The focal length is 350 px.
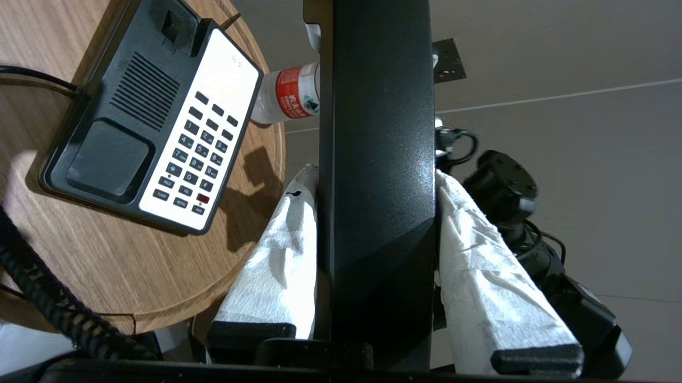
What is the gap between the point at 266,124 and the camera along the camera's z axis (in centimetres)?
50.4

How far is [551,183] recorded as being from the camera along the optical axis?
0.871m

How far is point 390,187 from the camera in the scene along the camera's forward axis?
95mm

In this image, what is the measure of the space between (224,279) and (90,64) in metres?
0.264

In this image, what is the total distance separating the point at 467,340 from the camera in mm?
70

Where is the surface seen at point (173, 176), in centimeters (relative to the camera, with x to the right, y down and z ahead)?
(-16.0, -1.8, 32.9)

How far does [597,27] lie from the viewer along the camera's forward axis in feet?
2.117

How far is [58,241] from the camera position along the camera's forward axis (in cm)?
27.6

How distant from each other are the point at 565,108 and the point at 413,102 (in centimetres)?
97.0

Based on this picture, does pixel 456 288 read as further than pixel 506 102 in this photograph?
No

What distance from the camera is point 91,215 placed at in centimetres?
29.5

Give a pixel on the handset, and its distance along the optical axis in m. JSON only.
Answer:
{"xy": [379, 133], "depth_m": 0.095}

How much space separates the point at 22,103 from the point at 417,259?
12.44 inches

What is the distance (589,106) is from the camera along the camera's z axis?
854 millimetres

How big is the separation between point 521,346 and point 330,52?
82 mm

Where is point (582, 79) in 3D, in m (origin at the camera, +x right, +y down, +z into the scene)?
(0.553, -0.270, 0.807)

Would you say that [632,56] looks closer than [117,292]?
No

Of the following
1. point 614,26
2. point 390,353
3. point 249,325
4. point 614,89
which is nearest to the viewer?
point 249,325
